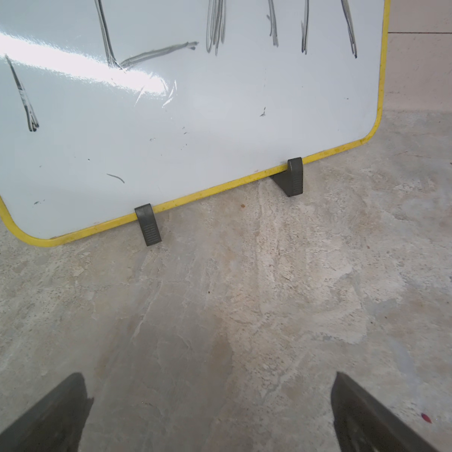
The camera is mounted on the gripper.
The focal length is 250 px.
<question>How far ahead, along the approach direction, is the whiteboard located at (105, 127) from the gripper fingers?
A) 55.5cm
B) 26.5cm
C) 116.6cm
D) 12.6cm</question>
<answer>D</answer>
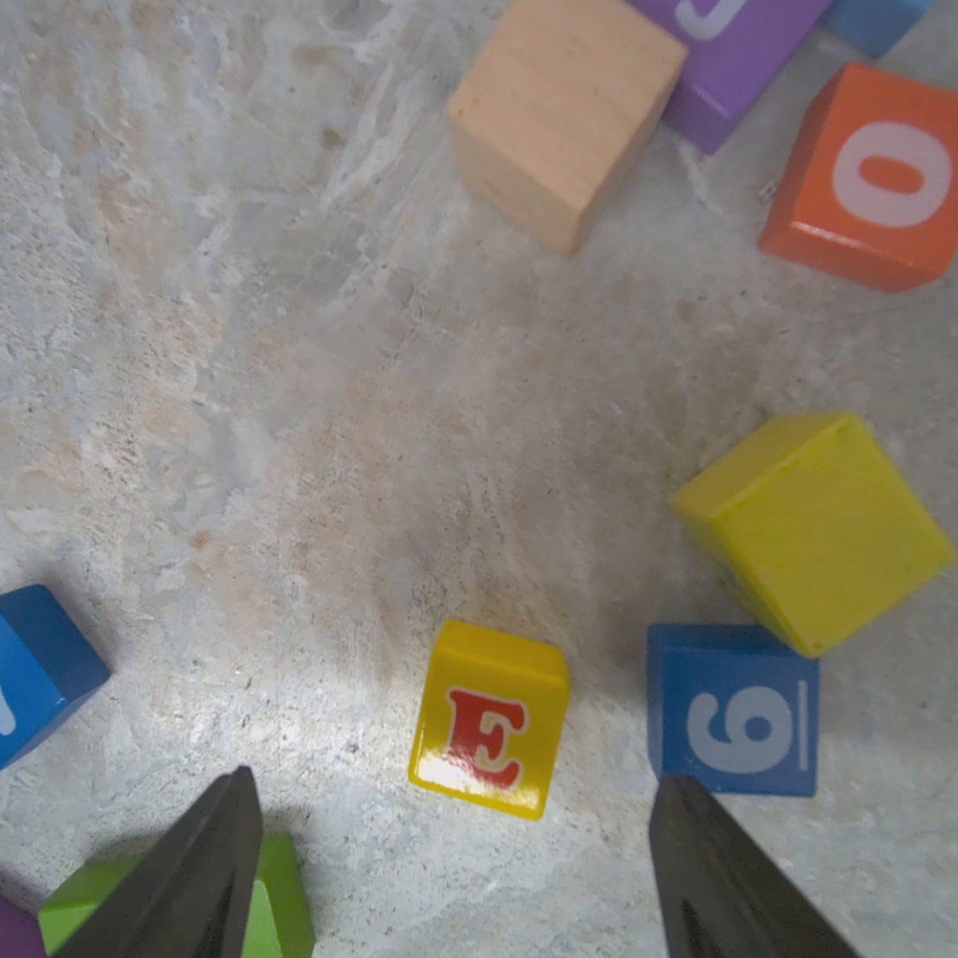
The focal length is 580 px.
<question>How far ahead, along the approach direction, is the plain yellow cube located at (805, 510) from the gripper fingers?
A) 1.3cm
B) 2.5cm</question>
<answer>B</answer>
